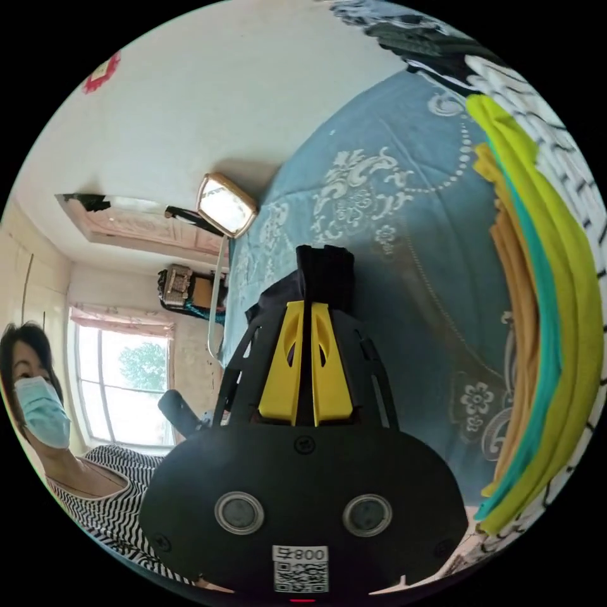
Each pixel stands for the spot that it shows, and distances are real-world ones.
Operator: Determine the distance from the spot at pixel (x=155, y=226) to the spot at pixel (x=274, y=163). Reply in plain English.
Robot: 149 centimetres or so.
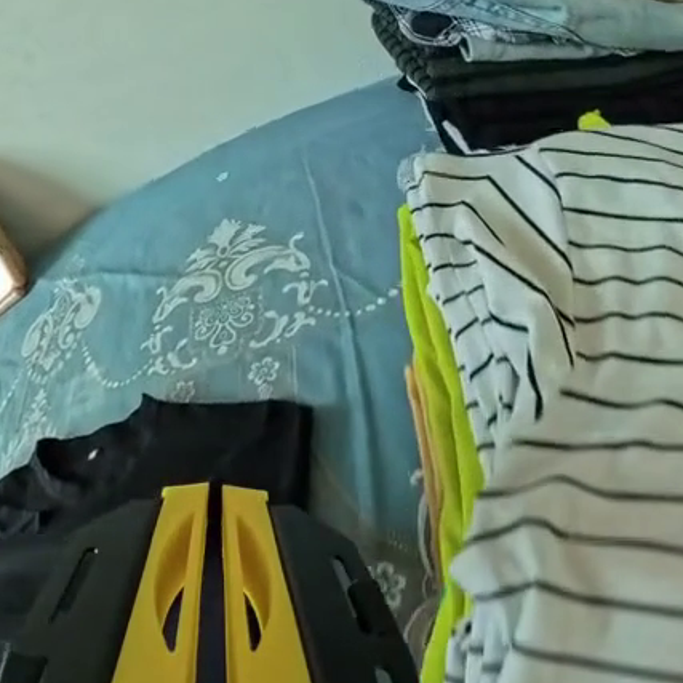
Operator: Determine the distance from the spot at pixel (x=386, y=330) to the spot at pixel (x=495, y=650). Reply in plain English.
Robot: 38 centimetres or so.
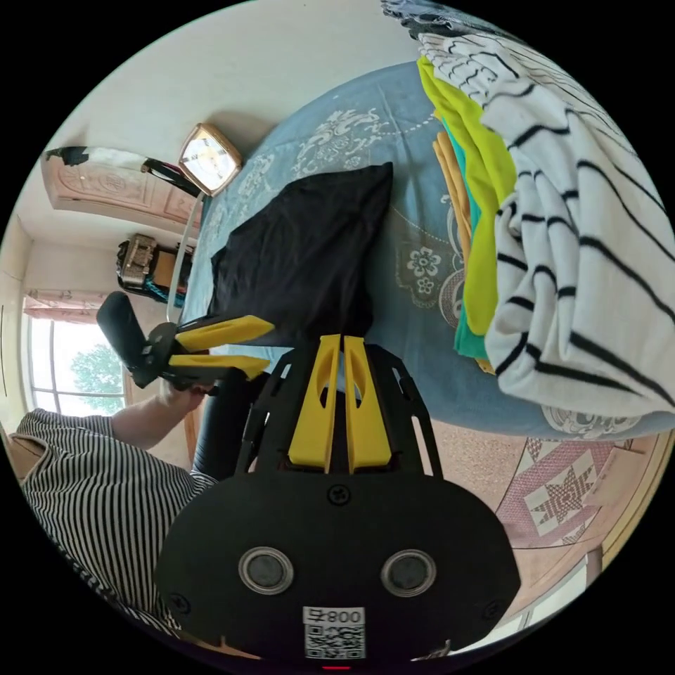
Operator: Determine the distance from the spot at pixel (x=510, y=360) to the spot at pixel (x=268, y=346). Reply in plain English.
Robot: 37 centimetres or so.
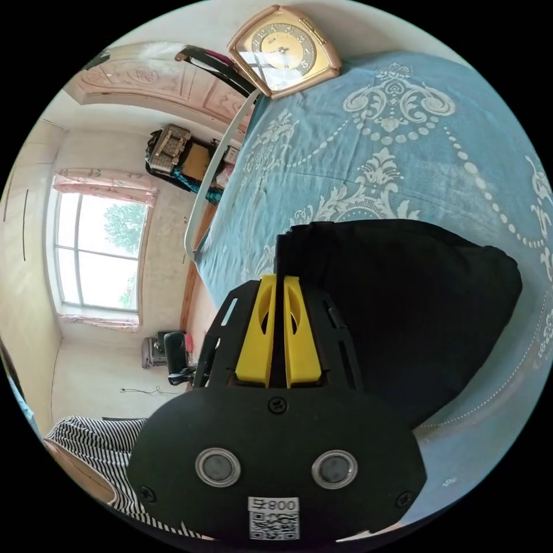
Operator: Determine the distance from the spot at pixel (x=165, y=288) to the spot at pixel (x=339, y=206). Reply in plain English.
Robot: 356 centimetres or so.
